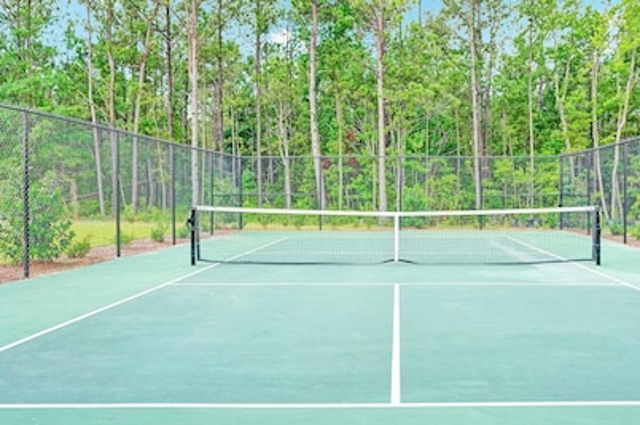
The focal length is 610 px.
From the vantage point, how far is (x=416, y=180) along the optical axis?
20139 millimetres

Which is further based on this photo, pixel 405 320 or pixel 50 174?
pixel 50 174

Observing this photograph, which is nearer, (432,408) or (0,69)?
(432,408)

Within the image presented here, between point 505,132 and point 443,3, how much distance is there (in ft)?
25.5

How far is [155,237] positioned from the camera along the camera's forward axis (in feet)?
48.8

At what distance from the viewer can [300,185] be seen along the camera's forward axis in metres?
21.1

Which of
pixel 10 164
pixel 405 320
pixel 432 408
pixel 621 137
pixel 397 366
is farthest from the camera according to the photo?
pixel 621 137

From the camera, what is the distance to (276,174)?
68.1ft

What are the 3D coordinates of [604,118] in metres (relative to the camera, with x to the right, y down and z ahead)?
(13.42, -4.45, 27.58)

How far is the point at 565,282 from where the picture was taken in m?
7.70

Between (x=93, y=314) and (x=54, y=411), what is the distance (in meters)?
2.89

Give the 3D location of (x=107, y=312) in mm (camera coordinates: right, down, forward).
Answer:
(-2045, 976, 6285)

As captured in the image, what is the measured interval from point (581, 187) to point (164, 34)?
768 inches

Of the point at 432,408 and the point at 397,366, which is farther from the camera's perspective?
the point at 397,366

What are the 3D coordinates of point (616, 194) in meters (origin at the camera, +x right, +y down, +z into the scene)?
(9.14, -0.54, 17.96)

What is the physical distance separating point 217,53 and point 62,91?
7251 millimetres

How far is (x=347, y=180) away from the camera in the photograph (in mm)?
21953

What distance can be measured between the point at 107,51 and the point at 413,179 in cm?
1609

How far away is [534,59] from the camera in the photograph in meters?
26.7

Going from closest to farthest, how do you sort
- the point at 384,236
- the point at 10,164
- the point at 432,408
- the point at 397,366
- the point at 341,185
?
the point at 432,408 < the point at 397,366 < the point at 10,164 < the point at 384,236 < the point at 341,185

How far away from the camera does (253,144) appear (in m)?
36.5

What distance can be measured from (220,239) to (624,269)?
1028 cm

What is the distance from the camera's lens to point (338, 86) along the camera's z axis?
89.2ft
